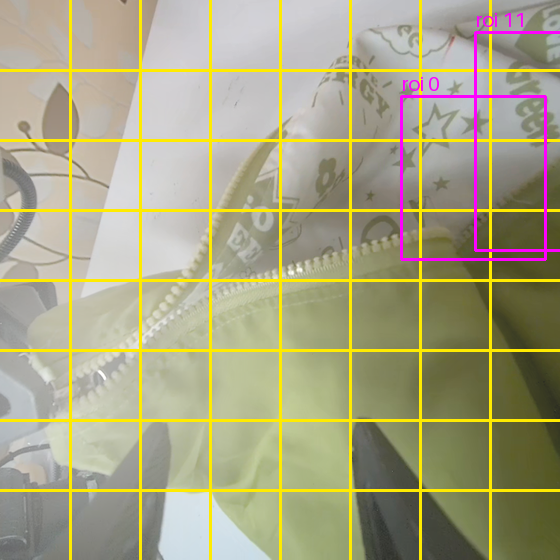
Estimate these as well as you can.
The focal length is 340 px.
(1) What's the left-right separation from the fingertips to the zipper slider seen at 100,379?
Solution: 6.5 centimeters to the left
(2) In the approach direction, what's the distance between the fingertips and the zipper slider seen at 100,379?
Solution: 4.3 centimeters
